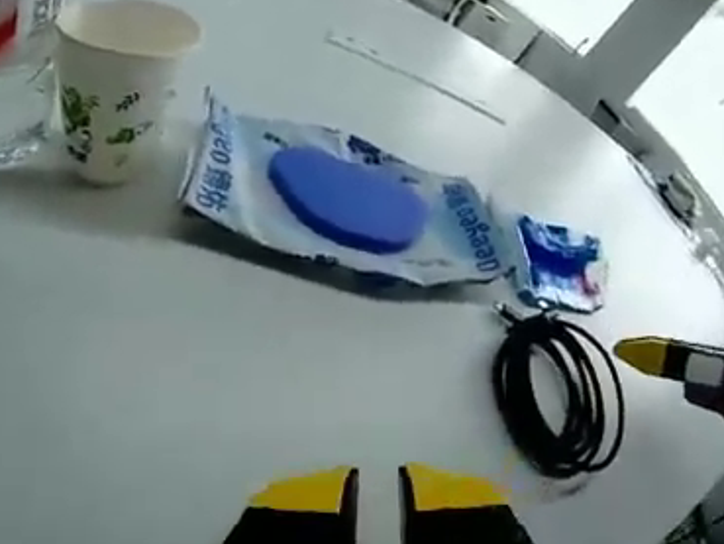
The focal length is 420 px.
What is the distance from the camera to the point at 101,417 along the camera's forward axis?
0.124 metres

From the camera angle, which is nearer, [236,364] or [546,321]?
[236,364]

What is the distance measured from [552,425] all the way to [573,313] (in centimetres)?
13.4

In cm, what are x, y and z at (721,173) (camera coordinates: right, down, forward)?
(220.9, -63.8, 179.7)

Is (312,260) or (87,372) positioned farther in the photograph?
(312,260)

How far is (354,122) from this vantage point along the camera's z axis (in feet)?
1.109

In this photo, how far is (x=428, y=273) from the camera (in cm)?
24.1

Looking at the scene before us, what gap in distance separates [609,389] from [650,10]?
11.055 ft

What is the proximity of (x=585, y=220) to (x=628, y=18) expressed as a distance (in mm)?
3137

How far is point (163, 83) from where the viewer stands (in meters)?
0.152

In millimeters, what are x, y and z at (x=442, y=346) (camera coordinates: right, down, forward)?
(45, 42, 228)

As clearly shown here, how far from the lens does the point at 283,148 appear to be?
0.835ft

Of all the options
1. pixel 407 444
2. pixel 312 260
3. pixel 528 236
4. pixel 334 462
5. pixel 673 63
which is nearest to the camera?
pixel 334 462

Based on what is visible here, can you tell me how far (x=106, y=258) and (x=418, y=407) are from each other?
0.538 ft

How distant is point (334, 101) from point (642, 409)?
0.394m

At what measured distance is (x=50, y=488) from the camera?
0.098m

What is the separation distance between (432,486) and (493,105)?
25.43 inches

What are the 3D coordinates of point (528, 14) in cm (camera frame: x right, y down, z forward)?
(158.8, -252.7, 324.5)

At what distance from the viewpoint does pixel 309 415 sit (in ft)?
0.546

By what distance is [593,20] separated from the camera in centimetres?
267.4

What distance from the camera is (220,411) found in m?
0.149

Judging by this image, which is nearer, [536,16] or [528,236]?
[528,236]

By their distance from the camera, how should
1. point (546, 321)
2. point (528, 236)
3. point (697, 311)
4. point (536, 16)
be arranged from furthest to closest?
point (536, 16), point (697, 311), point (528, 236), point (546, 321)
